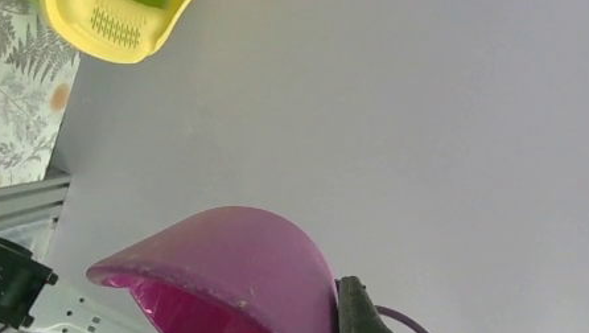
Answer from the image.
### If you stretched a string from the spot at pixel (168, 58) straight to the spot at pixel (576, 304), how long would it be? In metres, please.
About 0.718 metres.

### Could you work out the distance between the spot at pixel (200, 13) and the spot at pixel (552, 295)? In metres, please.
About 0.675 metres.

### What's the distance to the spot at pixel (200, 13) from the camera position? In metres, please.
About 0.866 metres.

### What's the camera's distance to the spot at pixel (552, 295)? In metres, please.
About 0.819 metres.

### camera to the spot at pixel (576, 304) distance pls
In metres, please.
About 0.814 metres.

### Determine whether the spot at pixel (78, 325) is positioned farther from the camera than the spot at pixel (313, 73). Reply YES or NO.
NO.

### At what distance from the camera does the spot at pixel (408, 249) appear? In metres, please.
About 0.847 metres.

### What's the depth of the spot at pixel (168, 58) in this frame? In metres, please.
About 0.879 metres.

